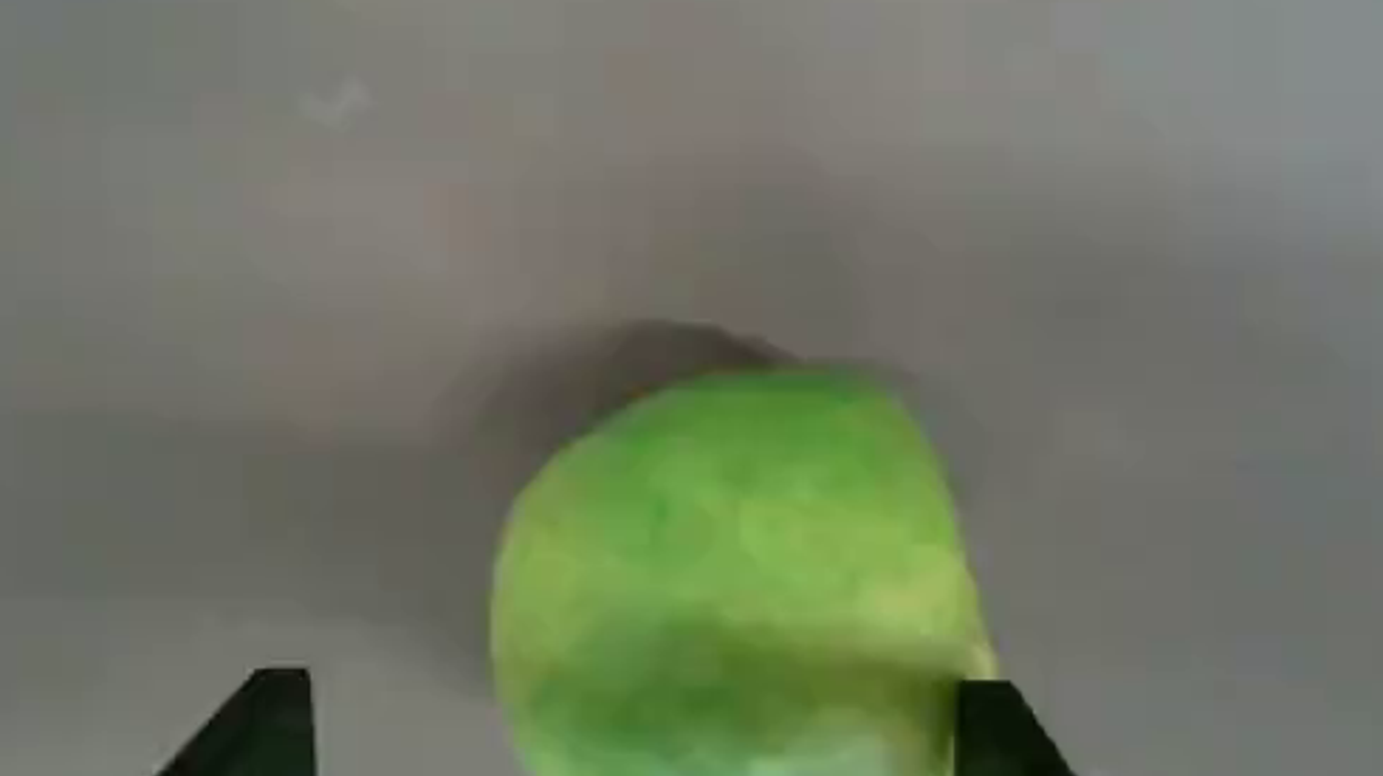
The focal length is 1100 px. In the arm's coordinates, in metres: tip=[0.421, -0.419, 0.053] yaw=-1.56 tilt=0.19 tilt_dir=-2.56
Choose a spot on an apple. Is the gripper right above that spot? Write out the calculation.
Apple: pixel (740, 625)
Spot straight below the gripper: (641, 689)
Error right in the image ≈ 0.012 m
Error up in the image ≈ 0.020 m
Image right, in the arm's axes = (cos(yaw), sin(yaw)) = (cos(-1.56), sin(-1.56)) = (0.011, -1.000)
Image up, in the arm's axes = (-sin(yaw), cos(yaw)) = (1.000, 0.011)
Move = error right × image right + error up × image up = 0.012 × (0.011, -1.000) + 0.020 × (1.000, 0.011) = (0.020, -0.012) m
Target = tip + move = (0.421, -0.419) + (0.020, -0.012) = (0.441, -0.431) m
Distance to move = √(0.020² + (-0.012)²) = 0.023 m
Lined up (within 0.02 m)? 0.023 ≥ 0.02, so no
